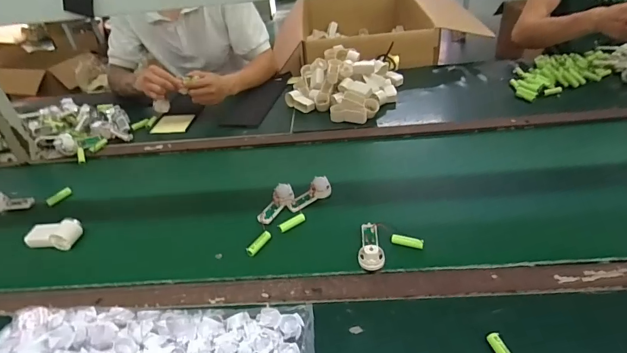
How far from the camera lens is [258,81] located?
46.87 inches

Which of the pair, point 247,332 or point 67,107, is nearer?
point 247,332

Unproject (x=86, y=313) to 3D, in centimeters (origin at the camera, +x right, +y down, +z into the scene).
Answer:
(-30.3, 18.3, 51.1)

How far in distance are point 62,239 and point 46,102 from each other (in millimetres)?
1916

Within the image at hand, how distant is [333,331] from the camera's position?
19.53 inches

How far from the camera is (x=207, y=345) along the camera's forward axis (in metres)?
0.466

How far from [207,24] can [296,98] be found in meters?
0.444

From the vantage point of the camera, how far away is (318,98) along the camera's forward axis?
3.317 feet

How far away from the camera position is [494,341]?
46.5 cm

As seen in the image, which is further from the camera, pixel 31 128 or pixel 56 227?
pixel 31 128

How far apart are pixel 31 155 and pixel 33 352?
0.692m

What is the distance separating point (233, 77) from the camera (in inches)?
42.13

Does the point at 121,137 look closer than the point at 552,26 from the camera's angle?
Yes

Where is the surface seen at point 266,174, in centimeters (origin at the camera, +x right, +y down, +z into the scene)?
(-10.5, -0.4, 85.7)

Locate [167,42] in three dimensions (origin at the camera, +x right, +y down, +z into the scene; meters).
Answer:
(-0.467, -0.431, 1.226)

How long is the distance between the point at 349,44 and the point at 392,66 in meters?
0.197

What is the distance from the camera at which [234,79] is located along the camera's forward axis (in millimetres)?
1076

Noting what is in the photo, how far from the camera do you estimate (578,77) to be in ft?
3.303

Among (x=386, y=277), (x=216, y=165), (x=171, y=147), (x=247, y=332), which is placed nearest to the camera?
(x=247, y=332)

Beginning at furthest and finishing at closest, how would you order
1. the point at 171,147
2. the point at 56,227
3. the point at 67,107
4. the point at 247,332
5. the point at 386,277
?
1. the point at 67,107
2. the point at 171,147
3. the point at 56,227
4. the point at 386,277
5. the point at 247,332

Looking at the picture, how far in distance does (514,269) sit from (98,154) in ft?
3.105

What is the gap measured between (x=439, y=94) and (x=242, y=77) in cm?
55.8

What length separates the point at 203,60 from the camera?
1.273m
